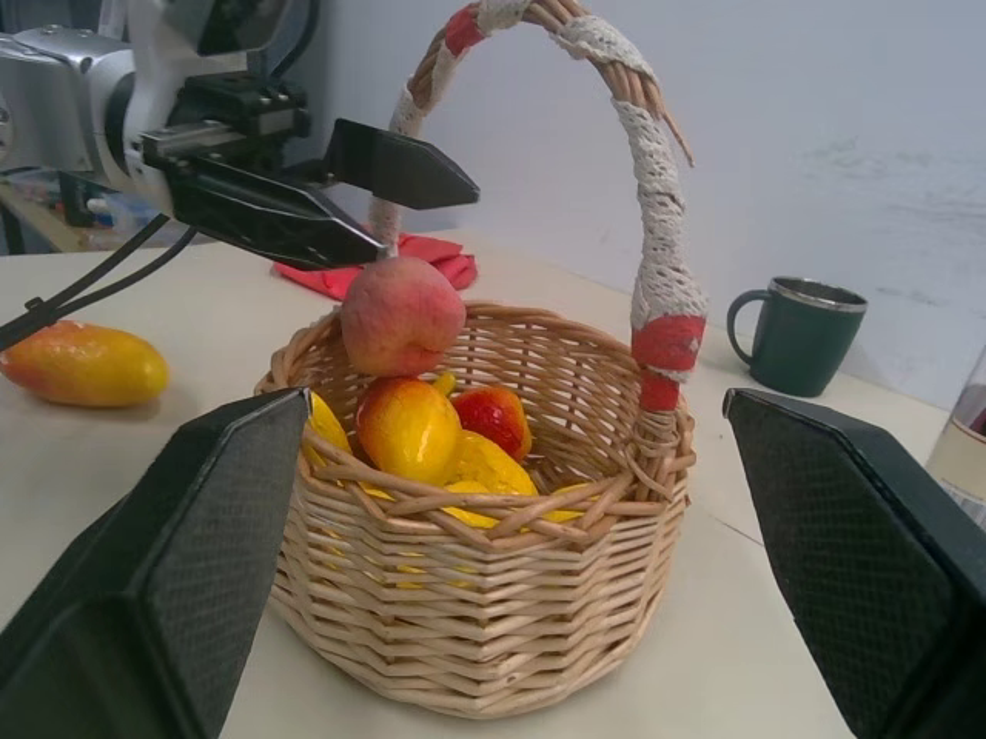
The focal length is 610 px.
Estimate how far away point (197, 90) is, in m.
0.207
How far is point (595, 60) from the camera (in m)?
0.185
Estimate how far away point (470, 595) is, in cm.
19.4
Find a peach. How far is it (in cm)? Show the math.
Location: (402, 316)
Endpoints: (341, 317), (464, 317)
Span in the image = 464 - 341 = 123 px
Physical span ≈ 5.8 cm
Distance = focal length * physical span / span in the image = 610 * 5.8 / 123 = 28.8 cm
